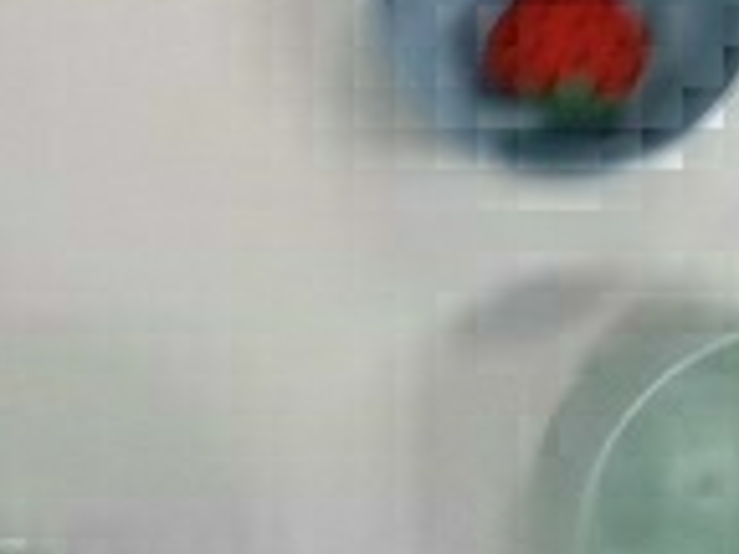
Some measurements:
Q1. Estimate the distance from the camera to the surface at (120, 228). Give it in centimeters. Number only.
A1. 48.5

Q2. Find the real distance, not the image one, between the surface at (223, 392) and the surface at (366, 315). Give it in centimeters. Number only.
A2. 5.1

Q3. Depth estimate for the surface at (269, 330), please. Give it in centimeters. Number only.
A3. 48.9

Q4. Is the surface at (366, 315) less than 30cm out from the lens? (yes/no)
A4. no

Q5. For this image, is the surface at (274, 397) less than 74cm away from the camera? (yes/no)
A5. yes

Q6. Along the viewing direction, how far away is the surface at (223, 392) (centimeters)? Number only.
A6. 48.4

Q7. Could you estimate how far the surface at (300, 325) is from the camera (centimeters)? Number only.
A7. 49.1

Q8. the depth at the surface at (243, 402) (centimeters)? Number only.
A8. 48.5

